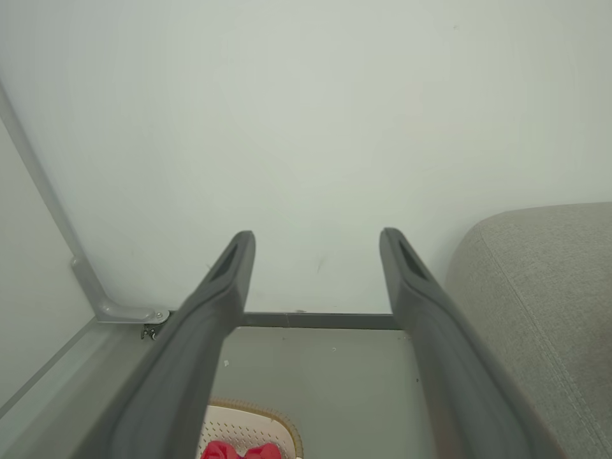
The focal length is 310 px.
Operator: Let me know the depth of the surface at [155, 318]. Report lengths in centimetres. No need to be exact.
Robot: Approx. 80 centimetres
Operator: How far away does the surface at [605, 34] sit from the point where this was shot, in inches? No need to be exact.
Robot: Approx. 16 inches
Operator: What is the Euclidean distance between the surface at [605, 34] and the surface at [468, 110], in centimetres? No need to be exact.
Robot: Approx. 19 centimetres
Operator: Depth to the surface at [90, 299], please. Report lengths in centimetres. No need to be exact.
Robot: Approx. 79 centimetres
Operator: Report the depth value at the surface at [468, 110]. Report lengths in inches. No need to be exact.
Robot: Approx. 19 inches
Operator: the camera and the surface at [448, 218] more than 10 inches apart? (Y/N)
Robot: Y
